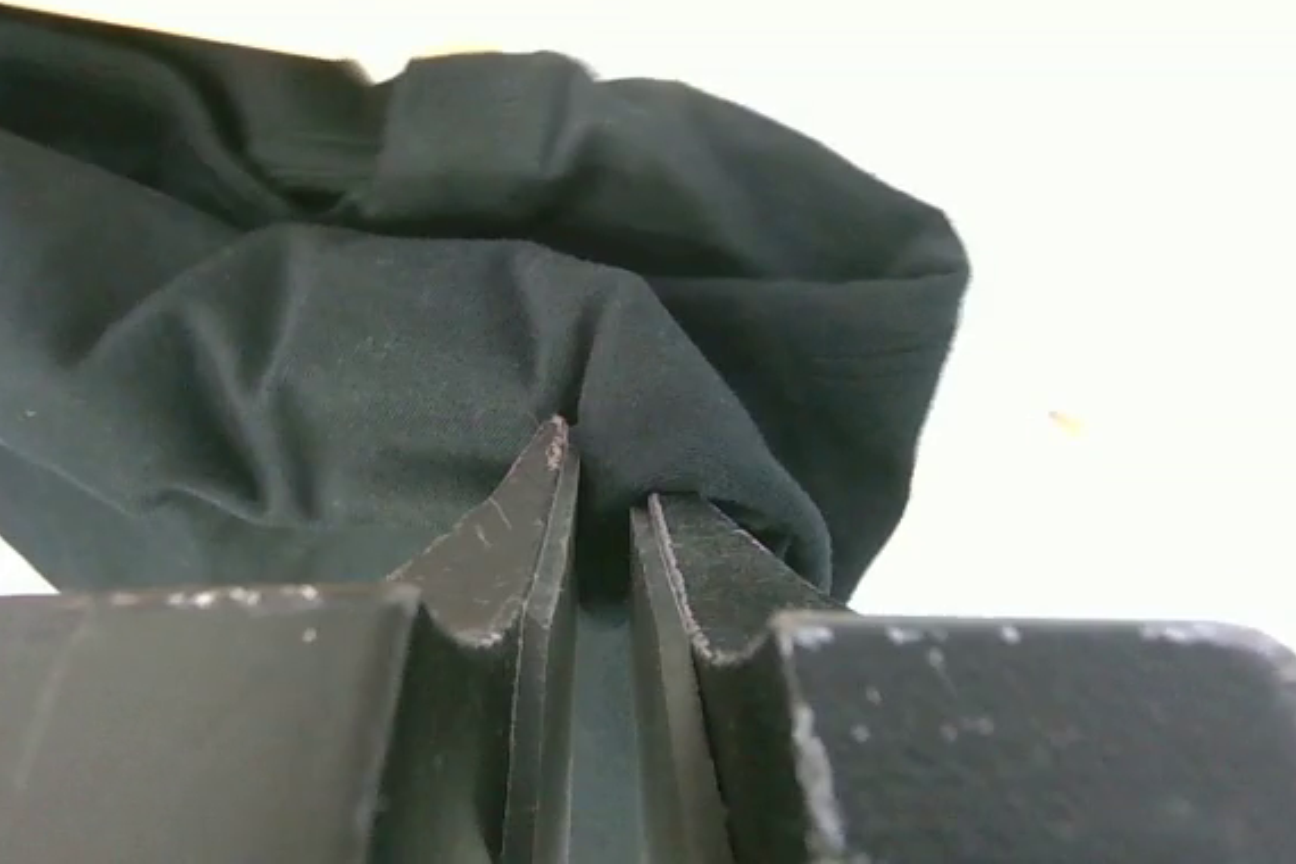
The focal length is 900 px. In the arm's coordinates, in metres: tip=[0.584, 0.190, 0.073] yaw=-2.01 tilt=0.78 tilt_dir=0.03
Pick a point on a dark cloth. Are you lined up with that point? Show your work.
Dark cloth: at (321, 342)
Spot straight below the gripper: (705, 370)
Error right in the image: about -0.048 m
Error up in the image: about 0.015 m
Image right, in the arm's axes = (cos(yaw), sin(yaw)) = (cos(-2.01), sin(-2.01)) = (-0.425, -0.905)
Image up, in the arm's axes = (-sin(yaw), cos(yaw)) = (0.905, -0.425)
Move = error right * image right + error up * image up = -0.048 * (-0.425, -0.905) + 0.015 * (0.905, -0.425) = (0.034, 0.037) m
Goal = tip + move = (0.584, 0.190) + (0.034, 0.037) = (0.618, 0.227) m
Distance to move = sqrt(0.034^2 + 0.037^2) = 0.050 m
Lined up (within 0.02 m)? 0.050 >= 0.02, so no
